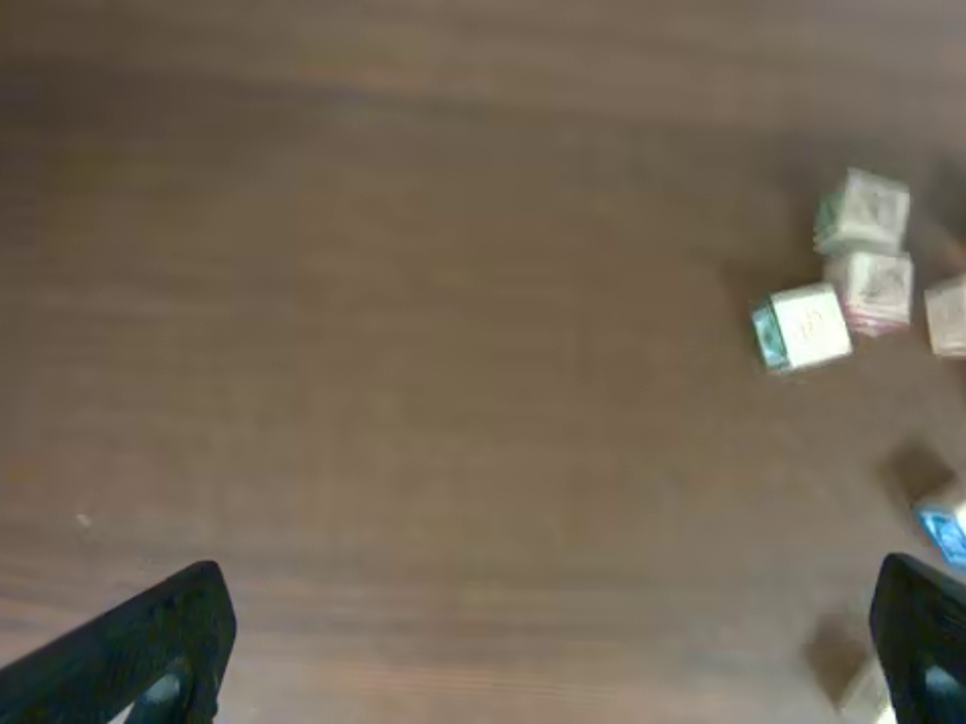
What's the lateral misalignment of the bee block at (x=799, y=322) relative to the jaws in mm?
Just about 111 mm to the right.
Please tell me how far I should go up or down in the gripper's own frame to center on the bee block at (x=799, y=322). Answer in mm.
You'd move 42 mm down.
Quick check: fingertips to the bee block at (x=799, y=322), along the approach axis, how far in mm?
Something like 205 mm.
